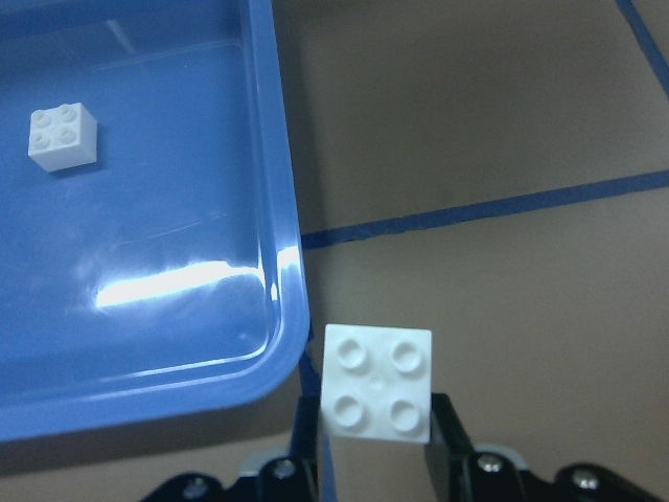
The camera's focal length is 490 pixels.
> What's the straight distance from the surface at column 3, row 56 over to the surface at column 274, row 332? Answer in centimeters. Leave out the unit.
30.4
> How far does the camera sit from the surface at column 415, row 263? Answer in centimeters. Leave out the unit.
26.0
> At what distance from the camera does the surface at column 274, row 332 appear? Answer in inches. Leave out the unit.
8.8
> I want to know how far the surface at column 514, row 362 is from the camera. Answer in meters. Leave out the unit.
0.236
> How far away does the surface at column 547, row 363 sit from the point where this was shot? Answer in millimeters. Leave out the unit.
234
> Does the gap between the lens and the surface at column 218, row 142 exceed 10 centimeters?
yes
